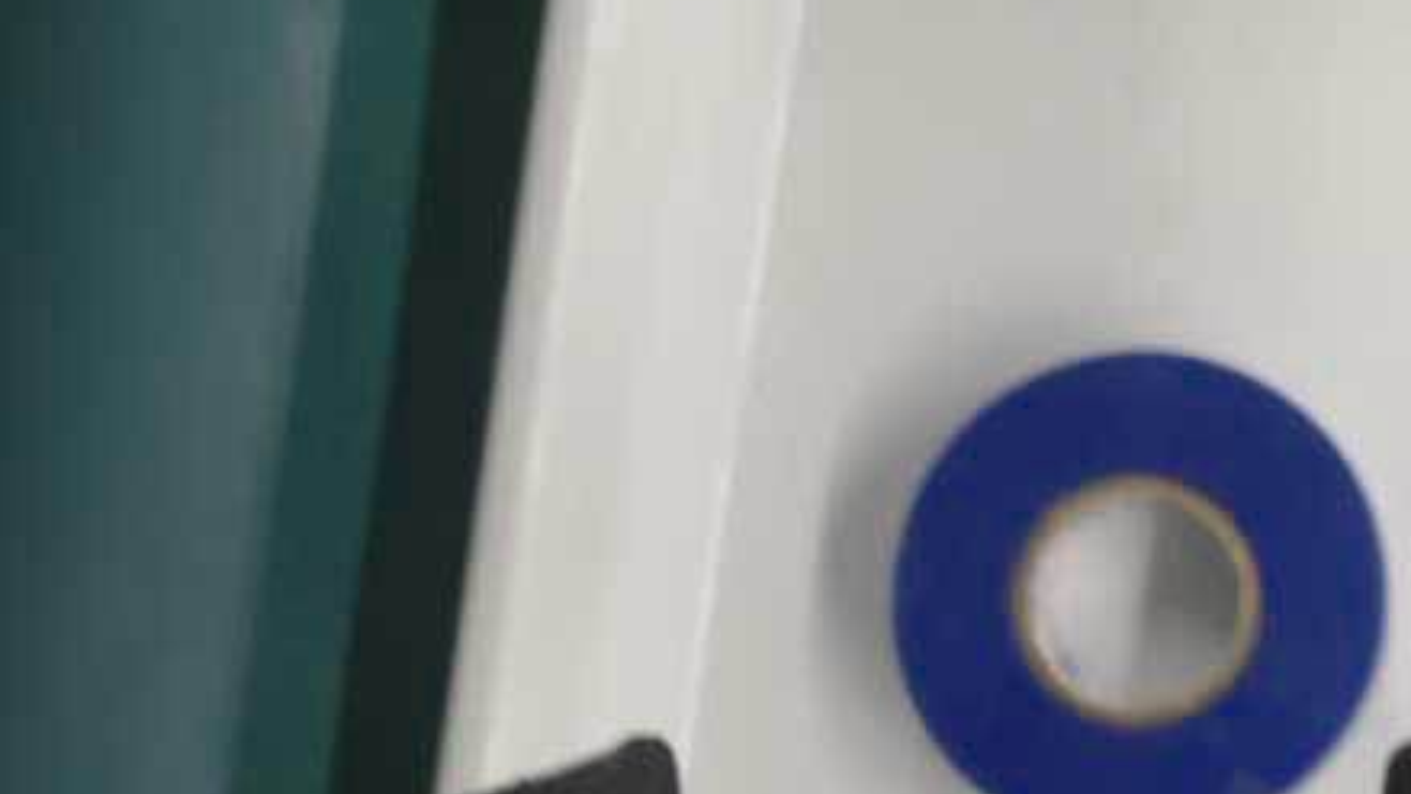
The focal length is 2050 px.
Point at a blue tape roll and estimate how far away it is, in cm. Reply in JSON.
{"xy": [1197, 425], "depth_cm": 30.3}
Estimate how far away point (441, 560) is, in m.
0.336
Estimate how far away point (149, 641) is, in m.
0.326
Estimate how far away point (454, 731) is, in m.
0.296
